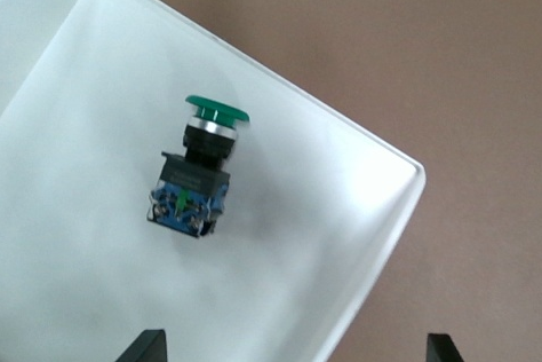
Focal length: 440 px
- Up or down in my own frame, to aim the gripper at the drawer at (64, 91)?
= up
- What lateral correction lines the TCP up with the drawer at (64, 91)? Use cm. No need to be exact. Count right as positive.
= -17
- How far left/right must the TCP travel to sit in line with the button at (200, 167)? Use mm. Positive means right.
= -63
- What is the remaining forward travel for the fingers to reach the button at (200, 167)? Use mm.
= 101
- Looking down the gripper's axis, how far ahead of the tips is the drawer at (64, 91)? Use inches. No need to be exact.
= 6
